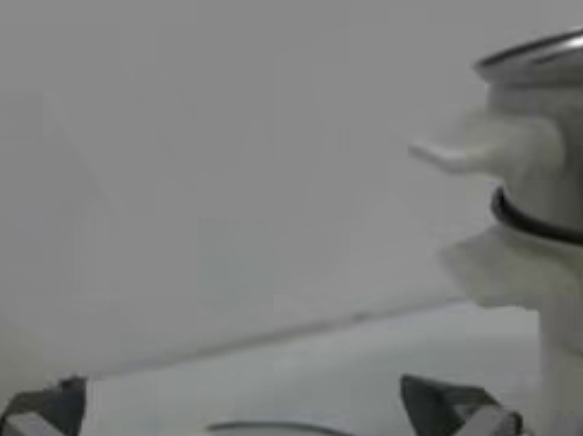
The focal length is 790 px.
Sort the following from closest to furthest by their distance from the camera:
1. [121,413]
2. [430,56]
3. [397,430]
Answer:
1. [397,430]
2. [121,413]
3. [430,56]

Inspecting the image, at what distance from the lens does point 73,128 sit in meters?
0.676

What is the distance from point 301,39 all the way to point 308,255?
0.616 feet

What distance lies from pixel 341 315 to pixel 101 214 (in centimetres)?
23.4

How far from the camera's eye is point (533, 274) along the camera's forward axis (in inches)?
13.35

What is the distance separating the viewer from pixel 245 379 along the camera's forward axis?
0.641 metres

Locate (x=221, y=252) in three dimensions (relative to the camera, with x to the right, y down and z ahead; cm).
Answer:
(-6.4, 3.1, 70.4)

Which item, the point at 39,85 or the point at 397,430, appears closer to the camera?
the point at 397,430

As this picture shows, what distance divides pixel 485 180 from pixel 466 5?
0.487 feet

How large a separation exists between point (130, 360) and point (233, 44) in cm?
30.1

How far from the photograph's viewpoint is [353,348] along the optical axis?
2.185 ft

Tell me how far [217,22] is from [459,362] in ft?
1.102

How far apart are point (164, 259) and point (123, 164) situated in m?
0.093

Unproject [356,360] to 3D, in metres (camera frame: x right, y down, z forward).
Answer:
(0.049, 0.113, 0.638)

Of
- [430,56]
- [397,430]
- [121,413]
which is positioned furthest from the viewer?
[430,56]

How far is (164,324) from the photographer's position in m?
0.715

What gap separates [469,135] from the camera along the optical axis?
346 mm

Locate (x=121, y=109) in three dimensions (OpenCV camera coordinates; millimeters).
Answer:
(-150, -95, 675)

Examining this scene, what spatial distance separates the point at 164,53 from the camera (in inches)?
26.27

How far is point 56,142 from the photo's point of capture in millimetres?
678

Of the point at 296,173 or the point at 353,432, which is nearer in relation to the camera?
the point at 353,432

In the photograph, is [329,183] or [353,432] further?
[329,183]

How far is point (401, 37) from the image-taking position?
673mm
